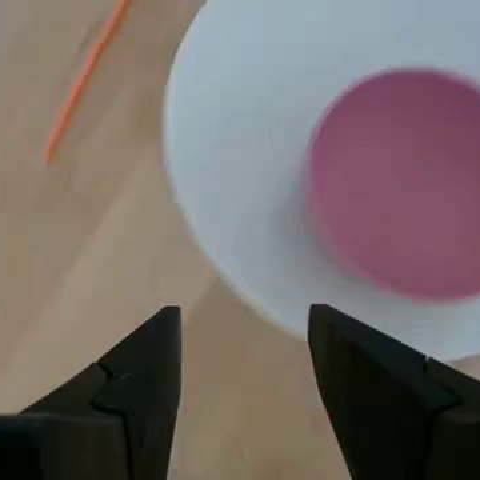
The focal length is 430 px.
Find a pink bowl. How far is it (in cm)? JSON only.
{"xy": [426, 179], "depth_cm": 31.7}
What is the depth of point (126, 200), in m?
0.32
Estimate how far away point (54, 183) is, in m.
0.32
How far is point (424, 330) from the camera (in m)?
0.31
